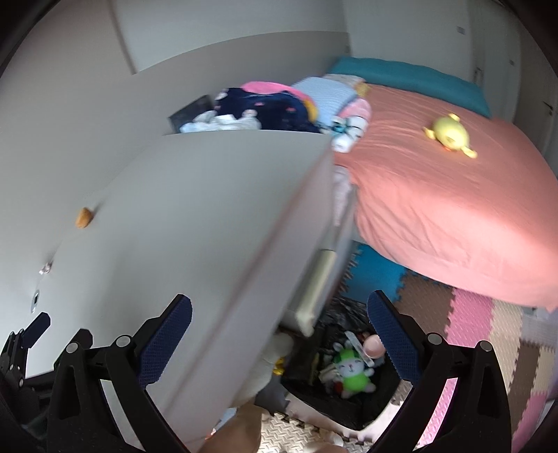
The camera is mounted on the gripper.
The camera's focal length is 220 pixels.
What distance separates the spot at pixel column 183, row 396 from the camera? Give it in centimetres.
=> The distance from the camera to the spot at pixel column 183, row 396 is 14.6 cm.
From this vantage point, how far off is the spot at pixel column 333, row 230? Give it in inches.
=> Looking through the camera, the spot at pixel column 333, row 230 is about 19.9 in away.
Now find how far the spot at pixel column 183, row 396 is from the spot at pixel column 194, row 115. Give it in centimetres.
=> Taking depth into account, the spot at pixel column 194, row 115 and the spot at pixel column 183, row 396 are 73.1 cm apart.
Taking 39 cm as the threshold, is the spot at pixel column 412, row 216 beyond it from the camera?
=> Yes.
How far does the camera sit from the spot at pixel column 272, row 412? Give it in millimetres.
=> The depth of the spot at pixel column 272, row 412 is 650 mm.
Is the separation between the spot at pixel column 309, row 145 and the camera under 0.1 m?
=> No.
